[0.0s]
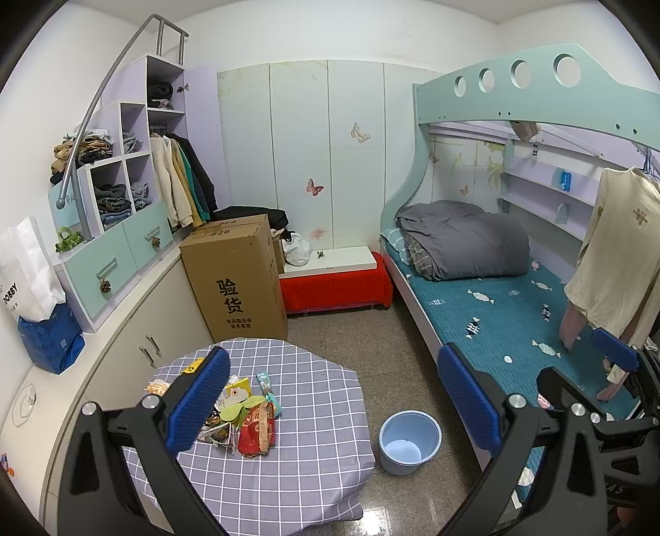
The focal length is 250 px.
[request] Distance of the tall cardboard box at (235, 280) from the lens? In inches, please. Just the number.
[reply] 49.1
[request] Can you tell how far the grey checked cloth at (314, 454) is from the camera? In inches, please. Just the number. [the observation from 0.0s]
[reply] 15.9
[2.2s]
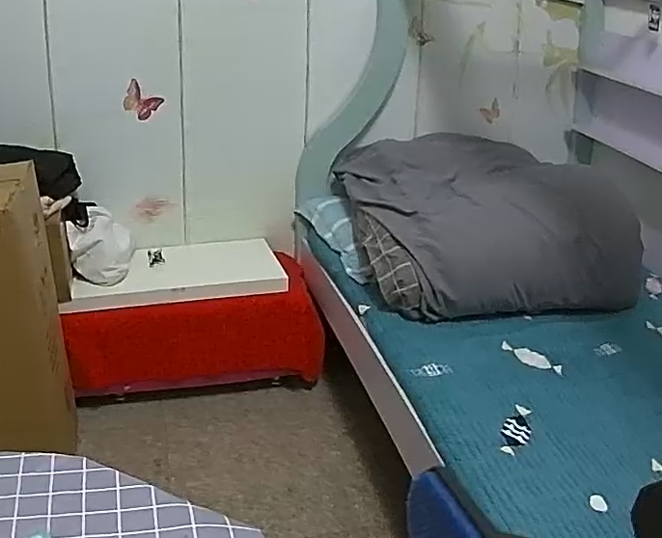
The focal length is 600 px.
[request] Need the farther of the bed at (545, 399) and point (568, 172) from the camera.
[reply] point (568, 172)
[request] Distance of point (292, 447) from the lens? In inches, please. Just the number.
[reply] 65.6
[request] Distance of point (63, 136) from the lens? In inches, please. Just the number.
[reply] 64.9
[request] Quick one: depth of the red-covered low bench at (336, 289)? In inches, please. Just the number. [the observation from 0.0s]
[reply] 68.4
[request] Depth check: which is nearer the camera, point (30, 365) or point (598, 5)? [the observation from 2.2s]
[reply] point (30, 365)
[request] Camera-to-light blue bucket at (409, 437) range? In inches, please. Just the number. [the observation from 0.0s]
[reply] 37.8
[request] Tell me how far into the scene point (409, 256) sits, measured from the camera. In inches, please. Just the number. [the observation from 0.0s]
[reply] 62.2
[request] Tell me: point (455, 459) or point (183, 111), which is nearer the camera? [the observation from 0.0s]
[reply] point (455, 459)
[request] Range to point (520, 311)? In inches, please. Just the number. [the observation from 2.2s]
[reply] 62.0
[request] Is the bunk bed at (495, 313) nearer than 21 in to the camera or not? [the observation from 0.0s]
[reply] nope
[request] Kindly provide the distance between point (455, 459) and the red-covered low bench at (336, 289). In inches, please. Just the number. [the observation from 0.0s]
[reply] 51.0
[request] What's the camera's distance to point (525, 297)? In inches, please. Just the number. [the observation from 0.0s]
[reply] 46.7
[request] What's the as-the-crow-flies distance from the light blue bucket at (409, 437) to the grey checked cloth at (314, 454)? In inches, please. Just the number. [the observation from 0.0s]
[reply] 31.3
